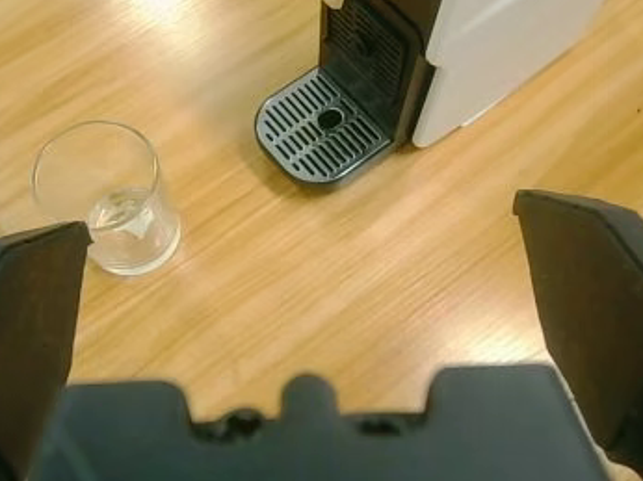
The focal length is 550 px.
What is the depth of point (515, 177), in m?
0.41
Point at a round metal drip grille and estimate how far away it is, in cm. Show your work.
Pixel: (311, 127)
Endpoints: (277, 93), (354, 170)
Apparent size = sqrt((354 - 277)^2 + (170 - 93)^2) = 109 px
Physical size: about 8.2 cm
Distance = focal length * physical size / apparent size = 550 * 8.2 / 109 = 41.4 cm
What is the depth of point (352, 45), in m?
0.35
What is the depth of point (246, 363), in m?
0.36
